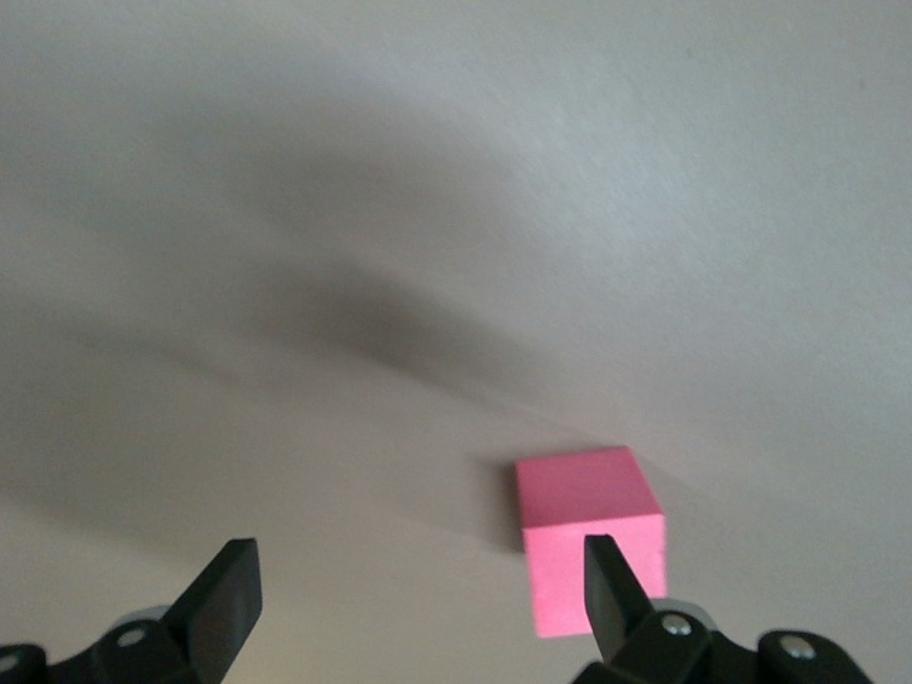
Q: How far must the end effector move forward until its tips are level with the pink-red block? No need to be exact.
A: 9 centimetres
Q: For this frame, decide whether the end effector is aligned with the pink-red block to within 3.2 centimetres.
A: no
